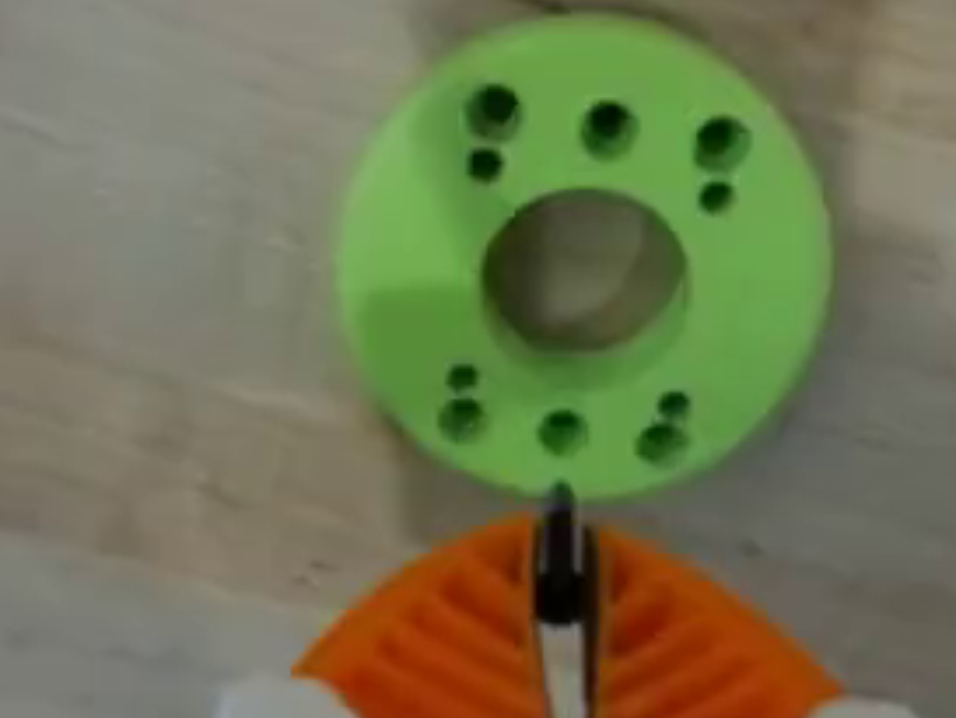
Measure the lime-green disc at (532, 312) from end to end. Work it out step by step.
Real span ≈ 8.7 cm
Opposite edges: (410, 435), (754, 90)
Apparent span = √((754 − 410)² + (435 − 90)²) = 487 px
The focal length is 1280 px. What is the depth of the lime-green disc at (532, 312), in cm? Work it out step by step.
Distance = focal length × real span ÷ apparent span = 1280 × 8.7 ÷ 487 = 22.9 cm
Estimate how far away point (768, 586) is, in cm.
28.8
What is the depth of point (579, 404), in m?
0.240
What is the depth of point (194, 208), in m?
0.239
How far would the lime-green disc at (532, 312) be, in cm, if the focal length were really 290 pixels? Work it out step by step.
Distance = focal length × real span ÷ apparent span = 290 × 8.7 ÷ 487 = 5.2 cm
